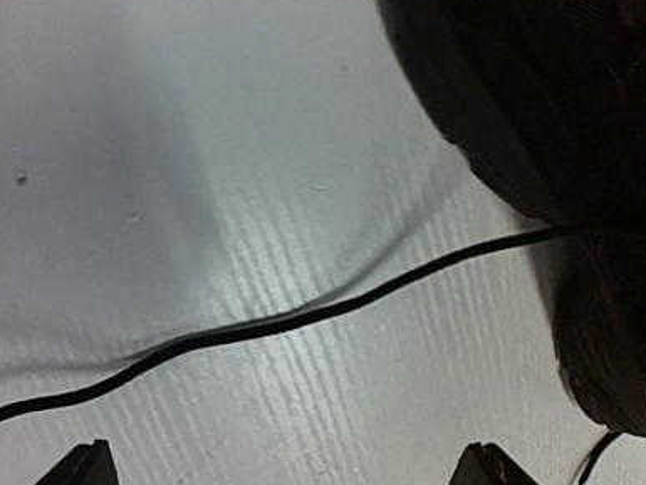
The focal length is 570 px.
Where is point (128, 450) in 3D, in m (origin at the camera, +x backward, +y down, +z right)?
(-0.182, 0.073, -0.066)

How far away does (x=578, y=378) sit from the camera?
0.24 m

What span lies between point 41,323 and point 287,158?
0.10 metres

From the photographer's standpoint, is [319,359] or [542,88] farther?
[319,359]

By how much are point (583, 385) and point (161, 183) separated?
198mm

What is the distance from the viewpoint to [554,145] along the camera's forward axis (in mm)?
161

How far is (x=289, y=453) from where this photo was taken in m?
0.20

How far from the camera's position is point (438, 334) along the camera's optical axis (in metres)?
0.22

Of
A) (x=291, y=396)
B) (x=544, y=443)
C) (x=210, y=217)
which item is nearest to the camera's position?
(x=210, y=217)

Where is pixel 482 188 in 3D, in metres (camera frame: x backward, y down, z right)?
(-0.211, -0.020, 0.061)

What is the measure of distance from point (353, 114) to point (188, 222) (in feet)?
0.21

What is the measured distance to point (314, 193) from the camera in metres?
0.19

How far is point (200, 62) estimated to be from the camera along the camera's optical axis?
166mm

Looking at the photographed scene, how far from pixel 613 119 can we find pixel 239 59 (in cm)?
11.4

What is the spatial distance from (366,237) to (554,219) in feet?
0.21

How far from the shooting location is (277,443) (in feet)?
0.66

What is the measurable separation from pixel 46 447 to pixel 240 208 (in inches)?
4.20

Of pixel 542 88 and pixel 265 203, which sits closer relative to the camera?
pixel 542 88

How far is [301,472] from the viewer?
208 mm

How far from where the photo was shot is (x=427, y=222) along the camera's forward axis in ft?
0.67

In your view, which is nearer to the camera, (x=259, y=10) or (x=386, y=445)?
(x=259, y=10)

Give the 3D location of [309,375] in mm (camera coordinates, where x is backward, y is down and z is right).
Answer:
(-200, 47, -5)

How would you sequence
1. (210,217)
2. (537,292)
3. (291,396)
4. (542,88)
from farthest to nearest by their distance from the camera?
(537,292) → (291,396) → (210,217) → (542,88)
